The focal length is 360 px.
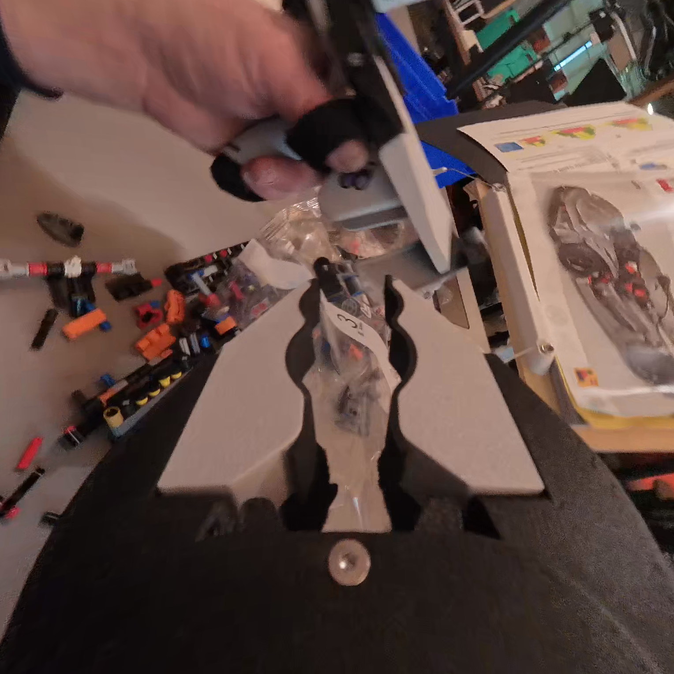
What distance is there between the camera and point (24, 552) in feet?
0.607

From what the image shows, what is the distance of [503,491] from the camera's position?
0.063m

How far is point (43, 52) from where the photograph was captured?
174mm

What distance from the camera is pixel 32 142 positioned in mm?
238

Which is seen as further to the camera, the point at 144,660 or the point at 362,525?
the point at 362,525

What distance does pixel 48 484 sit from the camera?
0.648 feet

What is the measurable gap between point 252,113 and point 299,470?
0.181m

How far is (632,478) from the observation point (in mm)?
982

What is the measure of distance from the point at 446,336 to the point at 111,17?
0.215m

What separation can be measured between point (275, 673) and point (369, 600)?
0.51 inches

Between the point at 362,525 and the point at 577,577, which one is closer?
the point at 577,577

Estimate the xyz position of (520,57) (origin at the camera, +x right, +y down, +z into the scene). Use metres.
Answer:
(1.342, -2.044, 2.389)

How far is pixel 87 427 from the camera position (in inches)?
8.14

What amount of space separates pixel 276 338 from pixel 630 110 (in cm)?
67.6

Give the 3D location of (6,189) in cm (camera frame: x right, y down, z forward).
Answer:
(-19.9, -9.1, 22.1)

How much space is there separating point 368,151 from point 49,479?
0.766 feet

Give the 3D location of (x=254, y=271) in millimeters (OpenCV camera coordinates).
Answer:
(-62, -53, 277)

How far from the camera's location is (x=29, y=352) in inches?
8.16

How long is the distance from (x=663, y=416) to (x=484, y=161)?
321 millimetres

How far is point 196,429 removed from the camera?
7.5 centimetres
